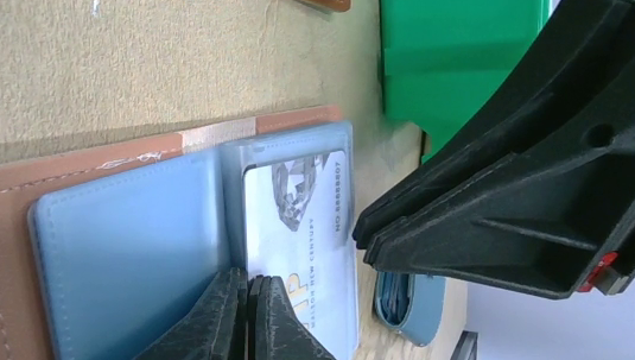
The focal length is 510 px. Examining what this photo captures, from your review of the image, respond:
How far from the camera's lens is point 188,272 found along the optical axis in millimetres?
125

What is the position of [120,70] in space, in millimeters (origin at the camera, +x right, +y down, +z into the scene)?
(-45, -25, 115)

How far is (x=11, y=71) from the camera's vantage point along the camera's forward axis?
90mm

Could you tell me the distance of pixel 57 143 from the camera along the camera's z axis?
0.327 ft

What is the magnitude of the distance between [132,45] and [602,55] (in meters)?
0.161

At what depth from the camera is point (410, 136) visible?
1.178 feet

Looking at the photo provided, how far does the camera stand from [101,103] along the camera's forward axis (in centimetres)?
11.0

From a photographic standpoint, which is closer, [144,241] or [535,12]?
[144,241]

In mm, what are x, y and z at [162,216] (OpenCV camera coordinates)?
(-36, 9, 115)

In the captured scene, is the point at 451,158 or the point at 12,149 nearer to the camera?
the point at 12,149

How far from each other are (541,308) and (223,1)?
642mm

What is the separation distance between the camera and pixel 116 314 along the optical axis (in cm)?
10.3

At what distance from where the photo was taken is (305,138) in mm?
162

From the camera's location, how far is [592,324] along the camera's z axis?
2.108ft

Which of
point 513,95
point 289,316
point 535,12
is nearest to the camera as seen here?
point 289,316

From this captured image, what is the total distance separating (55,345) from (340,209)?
111 mm

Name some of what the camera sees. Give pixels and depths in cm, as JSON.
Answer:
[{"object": "card holder", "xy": [125, 256], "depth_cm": 10.5}]

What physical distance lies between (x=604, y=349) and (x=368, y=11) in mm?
576
